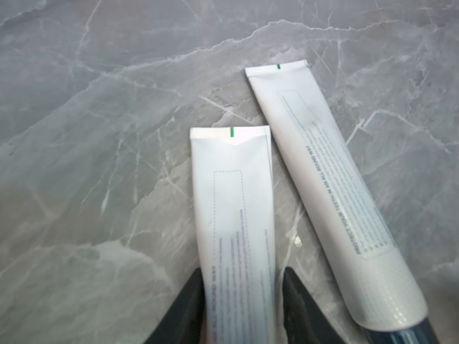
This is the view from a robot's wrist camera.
Quick check: fingertips to the longer tube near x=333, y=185, along the approach axis, how far? Use cm. Just the number.
2.9

The longer tube, left or right of the fingertips, and how much? Use cm.
right: 4.8

In the wrist camera's image, what's the vertical gap between the longer tube and the gripper's pointing direction? Use cm.
up: 3.3

